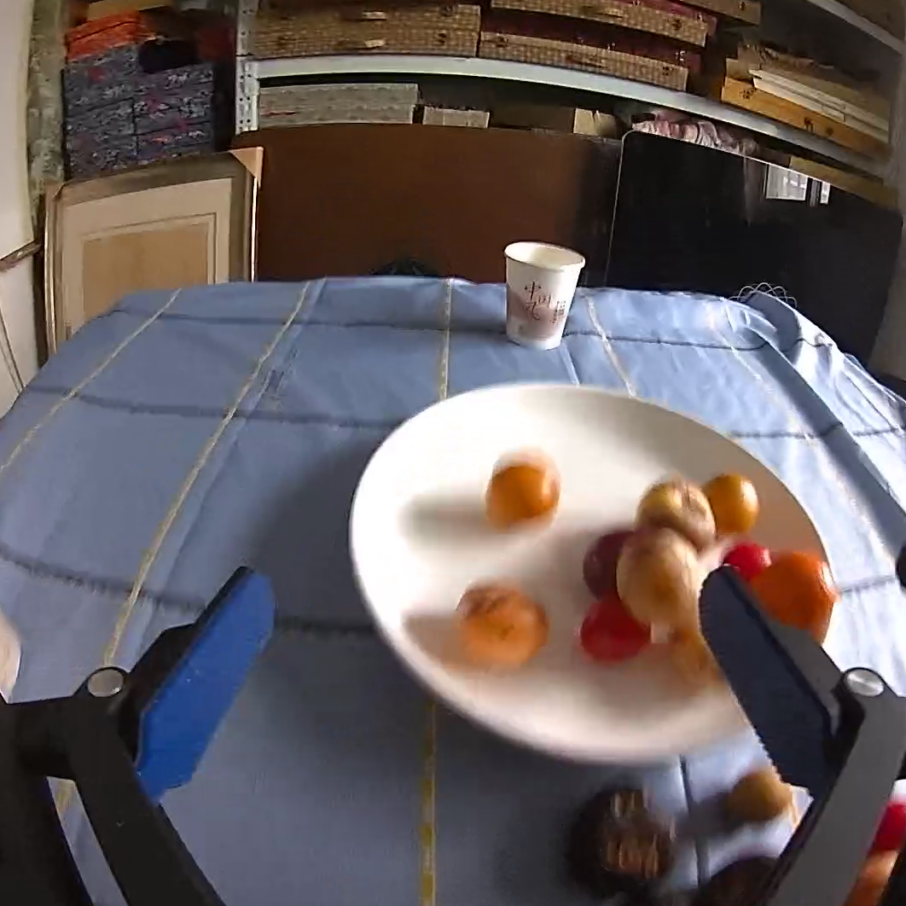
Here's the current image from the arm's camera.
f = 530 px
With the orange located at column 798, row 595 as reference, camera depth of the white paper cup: farther.
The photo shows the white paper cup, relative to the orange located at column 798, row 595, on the left.
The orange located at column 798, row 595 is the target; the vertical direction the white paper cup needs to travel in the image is down.
